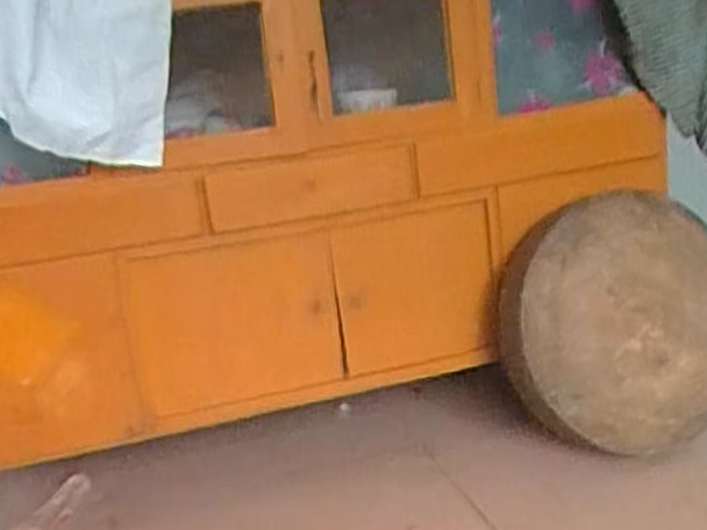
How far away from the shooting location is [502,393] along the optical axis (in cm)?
162.7

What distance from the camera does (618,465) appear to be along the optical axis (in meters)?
1.490

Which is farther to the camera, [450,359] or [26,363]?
[450,359]

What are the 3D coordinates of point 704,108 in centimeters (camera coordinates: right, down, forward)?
(64.9, -28.9, 158.4)

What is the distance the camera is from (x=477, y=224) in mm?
1534

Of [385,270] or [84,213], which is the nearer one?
[84,213]

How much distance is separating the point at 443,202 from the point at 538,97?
0.258 m

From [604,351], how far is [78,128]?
932 millimetres

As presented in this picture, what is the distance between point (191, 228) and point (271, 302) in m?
0.196

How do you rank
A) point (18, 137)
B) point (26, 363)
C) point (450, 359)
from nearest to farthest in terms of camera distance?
1. point (18, 137)
2. point (26, 363)
3. point (450, 359)

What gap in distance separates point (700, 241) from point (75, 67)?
1069mm

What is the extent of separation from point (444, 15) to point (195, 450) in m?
1.022

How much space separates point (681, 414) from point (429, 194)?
59.4cm

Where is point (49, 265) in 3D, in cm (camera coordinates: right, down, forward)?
(-46.0, 0.1, 129.5)

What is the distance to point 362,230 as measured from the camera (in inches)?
57.88

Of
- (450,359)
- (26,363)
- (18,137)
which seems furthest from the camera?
(450,359)

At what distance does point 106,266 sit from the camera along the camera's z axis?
1348 mm

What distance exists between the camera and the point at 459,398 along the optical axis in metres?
1.701

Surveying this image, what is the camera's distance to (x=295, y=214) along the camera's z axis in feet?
4.718

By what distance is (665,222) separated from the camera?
146.9 centimetres

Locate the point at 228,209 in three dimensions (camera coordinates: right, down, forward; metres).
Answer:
(-0.204, -0.090, 1.402)

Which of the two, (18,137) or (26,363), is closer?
(18,137)

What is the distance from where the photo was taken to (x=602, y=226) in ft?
4.717
